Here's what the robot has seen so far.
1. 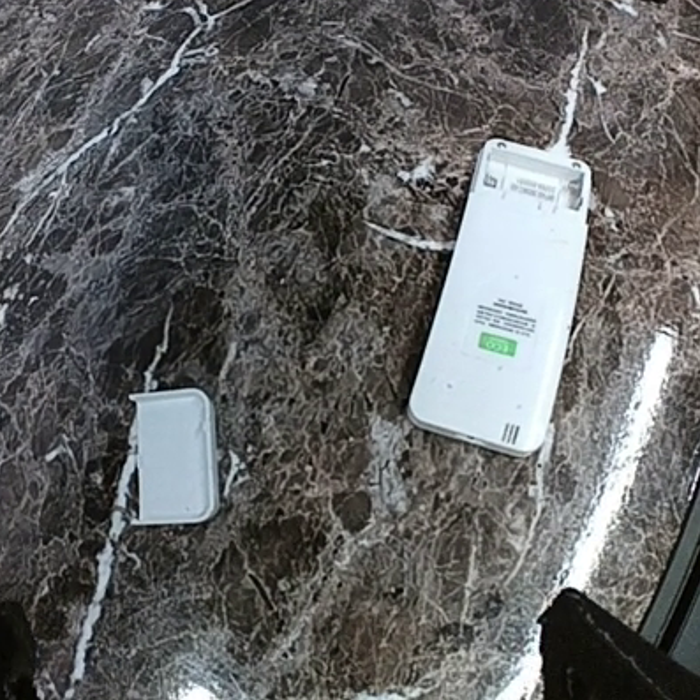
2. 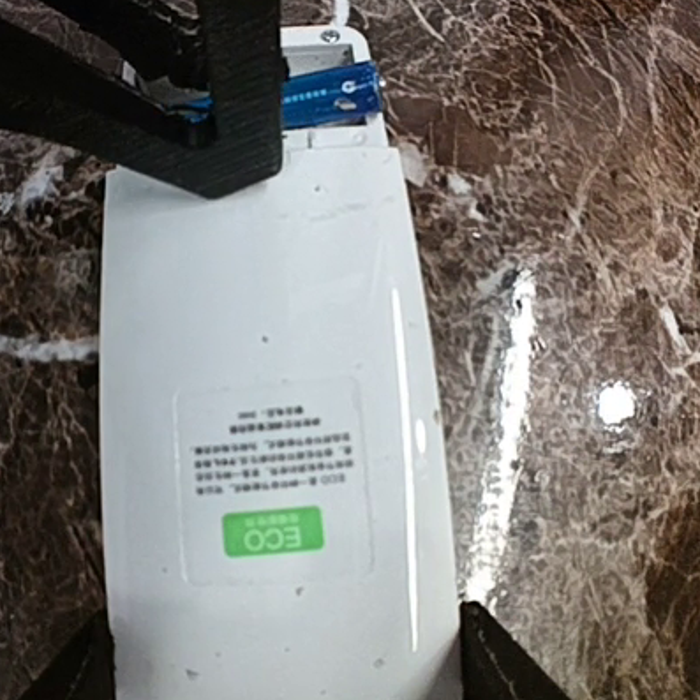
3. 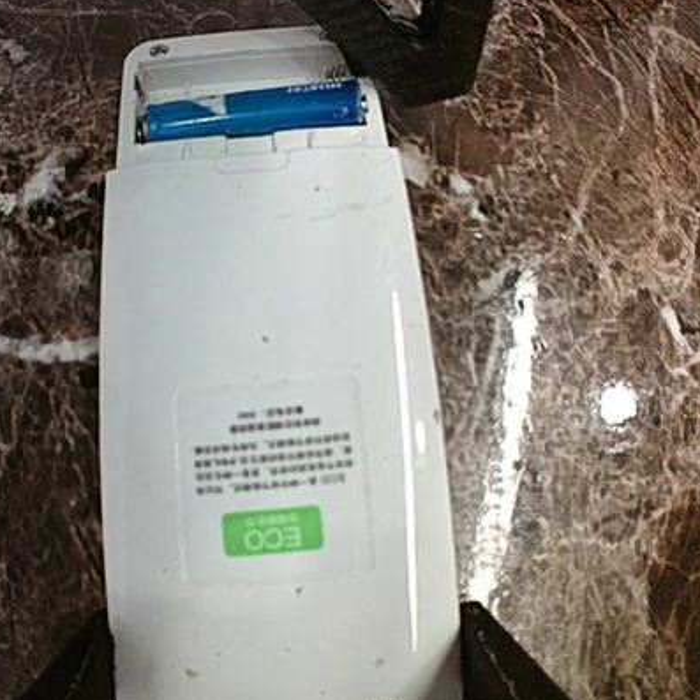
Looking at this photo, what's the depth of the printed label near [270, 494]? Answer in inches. around 3.4 inches
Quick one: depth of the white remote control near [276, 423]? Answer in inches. around 3.6 inches
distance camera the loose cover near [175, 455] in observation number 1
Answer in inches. around 9.7 inches
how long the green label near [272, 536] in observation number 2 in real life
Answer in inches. around 0.6 inches
